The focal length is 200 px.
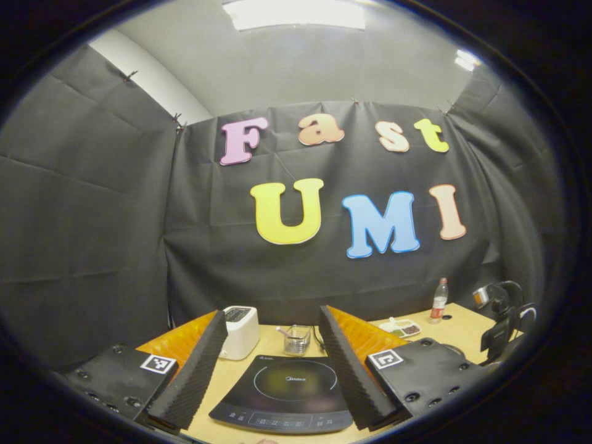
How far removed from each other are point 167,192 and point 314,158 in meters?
0.89

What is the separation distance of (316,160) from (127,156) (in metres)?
1.01

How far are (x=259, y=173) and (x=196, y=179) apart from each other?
0.39m

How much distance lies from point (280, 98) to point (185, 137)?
5.815 feet

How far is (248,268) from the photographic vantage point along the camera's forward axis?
2.948 ft

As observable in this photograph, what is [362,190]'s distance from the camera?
938 millimetres

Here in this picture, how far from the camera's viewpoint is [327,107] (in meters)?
1.08

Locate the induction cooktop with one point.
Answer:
(283,390)

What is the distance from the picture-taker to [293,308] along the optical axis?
85.1 cm

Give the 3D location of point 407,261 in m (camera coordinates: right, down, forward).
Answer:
(0.555, 0.209, 0.837)

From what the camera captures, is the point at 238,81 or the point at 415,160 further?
the point at 238,81

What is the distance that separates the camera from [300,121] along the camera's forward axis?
1067 millimetres

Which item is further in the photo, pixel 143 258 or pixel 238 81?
pixel 238 81

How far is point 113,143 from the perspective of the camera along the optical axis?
0.57 meters

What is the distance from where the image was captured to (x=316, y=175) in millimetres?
970

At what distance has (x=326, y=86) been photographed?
1948 millimetres

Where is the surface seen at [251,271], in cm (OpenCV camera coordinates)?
(-20.6, 27.1, 89.6)

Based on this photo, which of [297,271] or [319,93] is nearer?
[297,271]
